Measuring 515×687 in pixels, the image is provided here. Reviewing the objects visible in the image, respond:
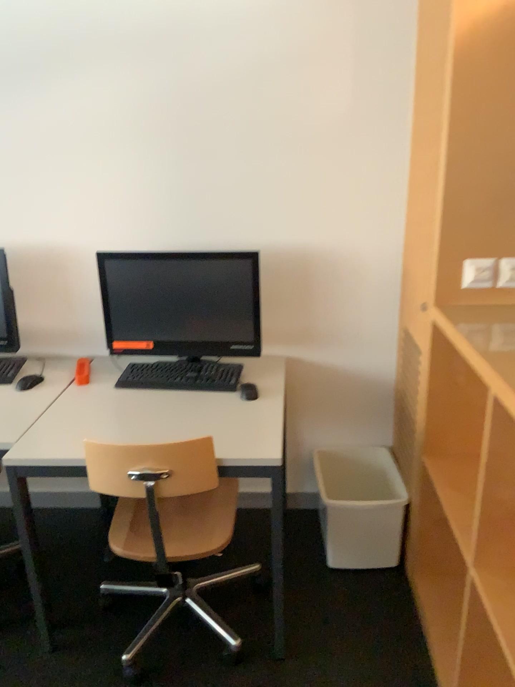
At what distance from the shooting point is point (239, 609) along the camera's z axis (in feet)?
6.50

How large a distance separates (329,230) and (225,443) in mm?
941

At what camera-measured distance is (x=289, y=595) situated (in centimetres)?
204

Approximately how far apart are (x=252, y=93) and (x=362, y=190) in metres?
0.52

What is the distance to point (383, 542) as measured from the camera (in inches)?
84.1

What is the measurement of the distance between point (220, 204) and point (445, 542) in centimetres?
145

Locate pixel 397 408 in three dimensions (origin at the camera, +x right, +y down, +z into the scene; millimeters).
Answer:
(581, 297, 2361)

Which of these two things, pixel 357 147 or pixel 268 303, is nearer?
pixel 357 147

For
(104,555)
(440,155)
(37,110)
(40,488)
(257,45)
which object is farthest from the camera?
(40,488)

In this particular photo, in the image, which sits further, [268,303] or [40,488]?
[40,488]

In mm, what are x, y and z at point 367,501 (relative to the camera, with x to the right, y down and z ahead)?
(407, 607, 2092)

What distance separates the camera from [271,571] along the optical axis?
2090 mm

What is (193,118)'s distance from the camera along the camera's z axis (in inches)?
80.6

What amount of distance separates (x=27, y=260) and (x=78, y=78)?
0.72 meters

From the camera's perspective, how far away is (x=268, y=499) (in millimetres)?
2273

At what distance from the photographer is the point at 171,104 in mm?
2035

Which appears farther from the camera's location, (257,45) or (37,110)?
(37,110)

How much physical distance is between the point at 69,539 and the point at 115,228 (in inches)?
50.3

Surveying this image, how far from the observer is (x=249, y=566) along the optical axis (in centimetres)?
218

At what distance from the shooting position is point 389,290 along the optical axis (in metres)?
2.22

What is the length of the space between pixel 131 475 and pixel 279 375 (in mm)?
692

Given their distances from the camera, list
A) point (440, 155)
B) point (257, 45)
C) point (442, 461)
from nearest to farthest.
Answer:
point (440, 155), point (442, 461), point (257, 45)

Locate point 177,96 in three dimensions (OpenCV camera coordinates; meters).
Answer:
(-0.28, -0.85, 2.03)
